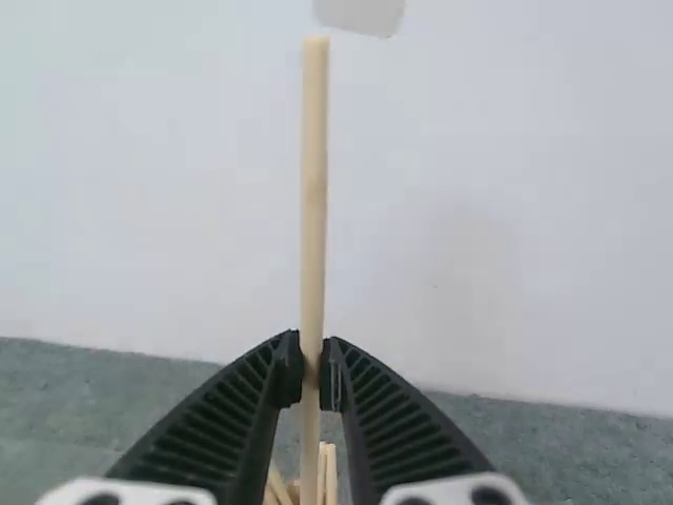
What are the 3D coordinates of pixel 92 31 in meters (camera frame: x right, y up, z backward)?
(-0.171, 0.149, -0.319)

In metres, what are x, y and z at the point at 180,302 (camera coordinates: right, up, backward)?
(-0.160, -0.047, -0.456)

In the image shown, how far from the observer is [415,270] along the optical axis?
16.20 inches

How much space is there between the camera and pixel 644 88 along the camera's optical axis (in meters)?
0.306

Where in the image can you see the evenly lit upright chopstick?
(313, 189)

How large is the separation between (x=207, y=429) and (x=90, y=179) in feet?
1.184

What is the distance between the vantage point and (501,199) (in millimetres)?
363

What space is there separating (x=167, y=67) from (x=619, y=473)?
50.0cm

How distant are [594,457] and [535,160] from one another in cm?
28.5

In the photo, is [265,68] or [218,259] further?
[218,259]

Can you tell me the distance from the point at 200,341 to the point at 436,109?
32.4 cm

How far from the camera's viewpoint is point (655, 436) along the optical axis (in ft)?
1.504

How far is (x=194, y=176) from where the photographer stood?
37.6 cm

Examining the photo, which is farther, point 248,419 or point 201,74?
point 201,74

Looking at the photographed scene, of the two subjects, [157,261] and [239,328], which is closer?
[157,261]

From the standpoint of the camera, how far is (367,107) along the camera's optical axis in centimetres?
33.0

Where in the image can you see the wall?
(504, 189)

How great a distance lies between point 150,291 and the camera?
17.77 inches

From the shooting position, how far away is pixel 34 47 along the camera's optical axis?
1.073 feet
